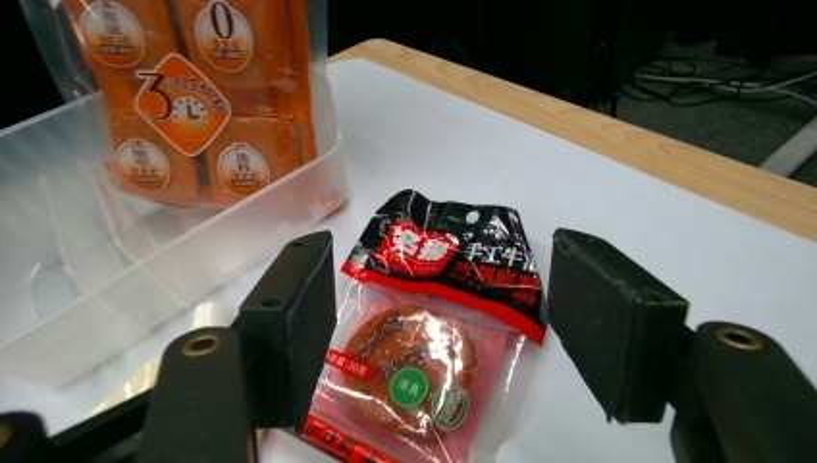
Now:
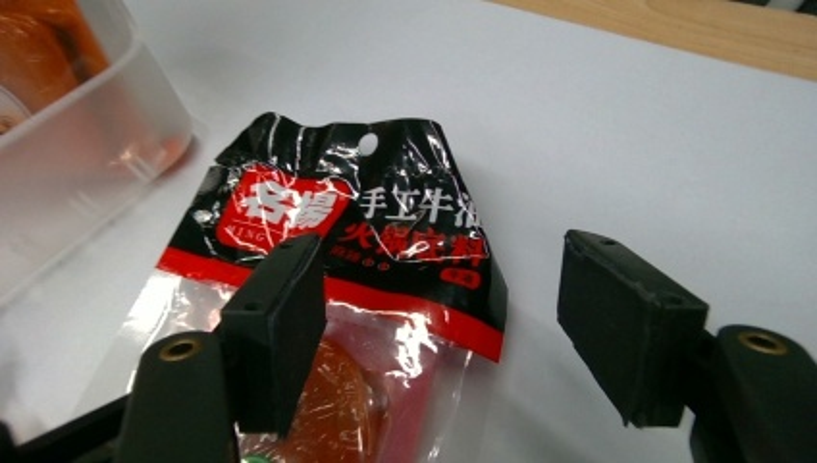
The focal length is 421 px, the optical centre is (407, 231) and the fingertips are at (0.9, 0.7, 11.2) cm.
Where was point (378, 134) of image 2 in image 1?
[479, 211]
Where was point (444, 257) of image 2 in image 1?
[515, 285]
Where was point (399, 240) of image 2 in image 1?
[489, 273]
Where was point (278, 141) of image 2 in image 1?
[414, 208]
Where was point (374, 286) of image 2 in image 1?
[474, 296]
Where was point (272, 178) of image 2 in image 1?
[410, 229]
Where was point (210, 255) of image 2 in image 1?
[371, 268]
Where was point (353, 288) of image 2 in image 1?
[461, 296]
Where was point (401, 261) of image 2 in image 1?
[490, 285]
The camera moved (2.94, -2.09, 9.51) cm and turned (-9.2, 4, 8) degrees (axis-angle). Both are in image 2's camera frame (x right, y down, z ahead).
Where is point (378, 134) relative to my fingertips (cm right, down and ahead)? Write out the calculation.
Same point in image 1: (479, 211)
Lens distortion: small
With the camera's turn undone = (479, 211) rotated by (9.2, -4, -8) degrees = (442, 135)
Parallax in x = 442 - 378 = 64 px
Pixels from centre = 442 - 407 = 35 px
Depth = (focal length × move right - pixels from centre × move ahead) / parallax = (421 × 2.94 - 35 × 9.51) / 64 = (1237.74 - 332.85) / 64 = 904.89 / 64 = 14.1 cm
Right of the camera = (x - centre x) × depth / focal length = (378 - 407) × 14.1 / 421 = -1.0 cm
Down from the camera = (y - centre y) × depth / focal length = (134 - 231) × 14.1 / 421 = -3.2 cm
Offset = (right, down, depth) - fingertips = (-1.0, -3.2, 14.1) - (0.9, 0.7, 11.2) = (-1.9, -3.9, 2.9) cm
Between the fingers? no
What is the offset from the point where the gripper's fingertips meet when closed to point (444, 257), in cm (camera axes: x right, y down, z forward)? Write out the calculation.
Same point in image 1: (515, 285)
Lens distortion: small
With the camera's turn undone = (515, 285) rotated by (9.2, -4, -8) degrees = (485, 204)
Parallax in y = 204 - 257 = -53 px
Pixels from centre = 204 - 231 = -27 px
Depth = (focal length × move down - pixels from centre × move ahead) / parallax = (421 × (-2.09) - (-27) × 9.51) / (-53) = (-879.89 - (-256.77)) / (-53) = -623.12 / (-53) = 11.8 cm
Right of the camera = (x - centre x) × depth / focal length = (444 - 407) × 11.8 / 421 = 1.0 cm
Down from the camera = (y - centre y) × depth / focal length = (257 - 231) × 11.8 / 421 = 0.7 cm
Offset = (right, down, depth) - fingertips = (1.0, 0.7, 11.8) - (0.9, 0.7, 11.2) = (0.1, 0.0, 0.6) cm
Between the fingers? maybe
